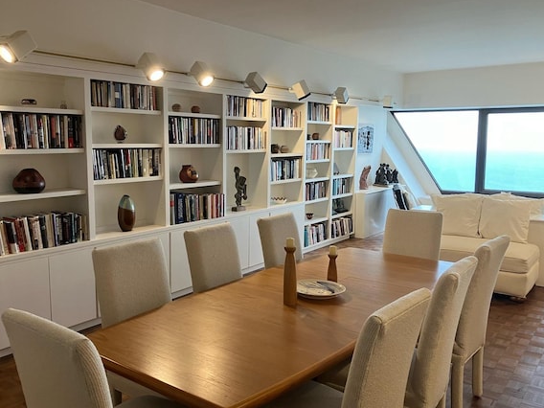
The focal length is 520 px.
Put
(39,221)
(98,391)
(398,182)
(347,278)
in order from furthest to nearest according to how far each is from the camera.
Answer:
1. (398,182)
2. (39,221)
3. (347,278)
4. (98,391)

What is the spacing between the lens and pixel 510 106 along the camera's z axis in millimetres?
7692

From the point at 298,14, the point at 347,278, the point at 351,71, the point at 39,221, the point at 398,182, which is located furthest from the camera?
the point at 398,182

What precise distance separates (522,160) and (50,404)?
8.07 m

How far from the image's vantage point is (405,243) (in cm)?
379

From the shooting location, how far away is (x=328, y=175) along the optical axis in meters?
6.89

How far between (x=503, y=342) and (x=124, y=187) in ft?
10.7

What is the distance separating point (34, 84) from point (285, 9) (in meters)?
2.07

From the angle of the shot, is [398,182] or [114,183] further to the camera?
[398,182]

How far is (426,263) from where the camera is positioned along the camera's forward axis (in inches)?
130

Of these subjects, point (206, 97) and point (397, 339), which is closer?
point (397, 339)

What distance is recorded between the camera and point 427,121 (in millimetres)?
8746

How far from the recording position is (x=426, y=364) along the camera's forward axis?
211 centimetres

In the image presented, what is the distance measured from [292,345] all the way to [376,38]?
439 cm

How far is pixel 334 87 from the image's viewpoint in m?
6.75

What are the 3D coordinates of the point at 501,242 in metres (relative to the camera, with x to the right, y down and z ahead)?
(1.19, 0.20, 2.70)

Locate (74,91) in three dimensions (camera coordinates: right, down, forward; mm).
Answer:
(-1453, -827, 3769)

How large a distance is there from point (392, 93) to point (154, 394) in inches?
273

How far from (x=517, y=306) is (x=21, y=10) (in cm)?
463

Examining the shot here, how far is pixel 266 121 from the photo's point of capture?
220 inches

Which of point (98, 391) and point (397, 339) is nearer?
point (98, 391)

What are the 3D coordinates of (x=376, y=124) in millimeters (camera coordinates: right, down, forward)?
(1655, -1263, 8207)

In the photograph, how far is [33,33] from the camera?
11.4 ft
